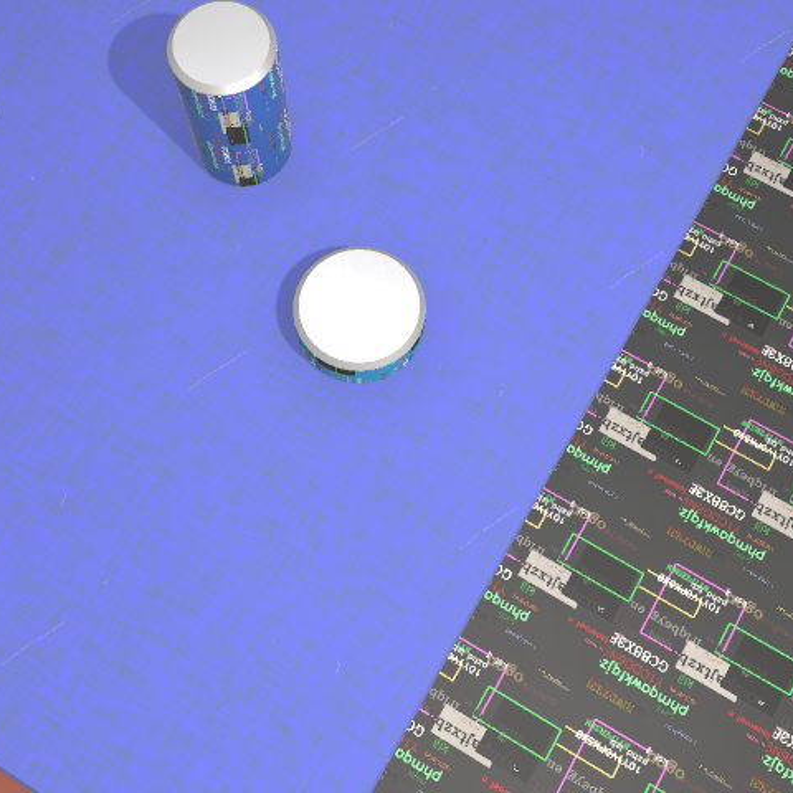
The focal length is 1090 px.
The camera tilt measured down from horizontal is 73 deg.
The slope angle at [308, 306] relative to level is 1 deg.
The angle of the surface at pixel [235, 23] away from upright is 90 deg.
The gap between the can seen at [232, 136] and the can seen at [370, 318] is 0.080 m.
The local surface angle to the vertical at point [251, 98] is 0 deg.
